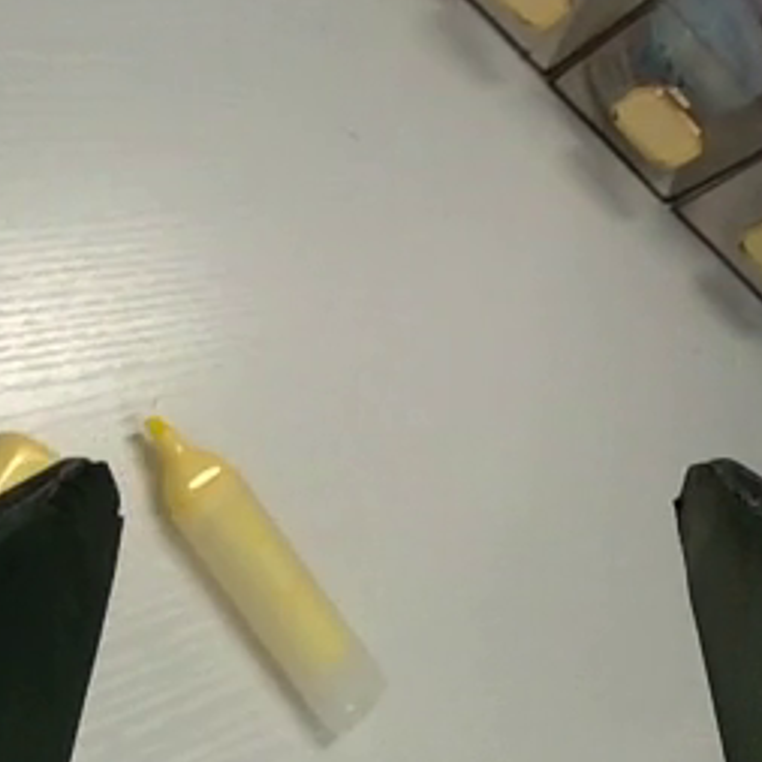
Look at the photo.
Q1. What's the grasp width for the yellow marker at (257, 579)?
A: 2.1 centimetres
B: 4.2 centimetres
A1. A

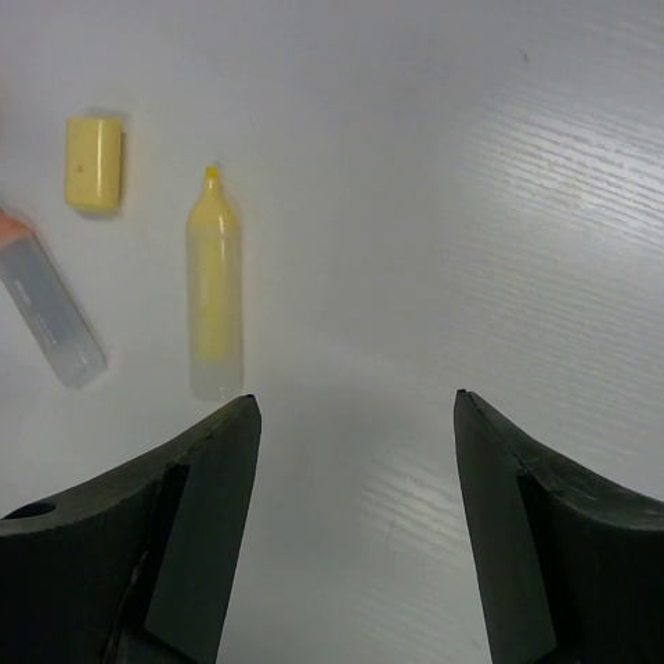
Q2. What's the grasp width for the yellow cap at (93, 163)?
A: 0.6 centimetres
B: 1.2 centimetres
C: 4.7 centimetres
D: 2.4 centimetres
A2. D

